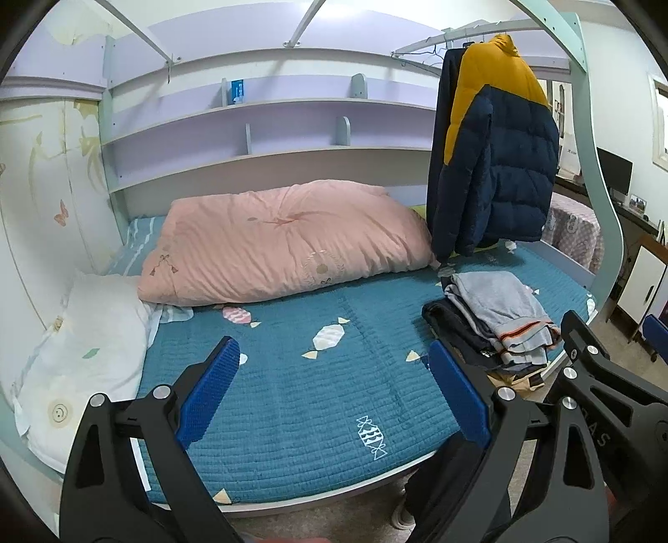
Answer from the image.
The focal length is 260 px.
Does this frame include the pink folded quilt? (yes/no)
Yes
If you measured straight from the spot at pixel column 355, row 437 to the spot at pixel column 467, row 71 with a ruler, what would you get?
Around 105.3 centimetres
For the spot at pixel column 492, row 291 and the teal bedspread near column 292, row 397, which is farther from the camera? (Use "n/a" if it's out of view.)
The spot at pixel column 492, row 291
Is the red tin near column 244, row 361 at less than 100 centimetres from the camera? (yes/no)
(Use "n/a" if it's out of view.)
n/a
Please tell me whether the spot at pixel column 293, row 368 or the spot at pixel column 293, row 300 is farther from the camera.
The spot at pixel column 293, row 300
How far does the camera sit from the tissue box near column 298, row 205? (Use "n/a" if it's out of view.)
n/a
